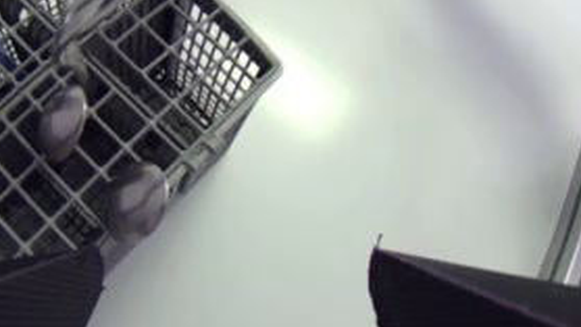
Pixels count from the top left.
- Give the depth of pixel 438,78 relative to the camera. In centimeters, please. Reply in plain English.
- Pixel 438,78 is at a depth of 39.8 cm.
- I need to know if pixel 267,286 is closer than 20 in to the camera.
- yes
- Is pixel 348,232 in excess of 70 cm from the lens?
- no
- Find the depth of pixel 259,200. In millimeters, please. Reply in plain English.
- Pixel 259,200 has a depth from the camera of 319 mm.
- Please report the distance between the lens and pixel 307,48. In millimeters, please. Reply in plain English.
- Pixel 307,48 appears at a camera distance of 365 mm.
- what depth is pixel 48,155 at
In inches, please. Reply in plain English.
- The camera sees pixel 48,155 at a depth of 6.1 in.
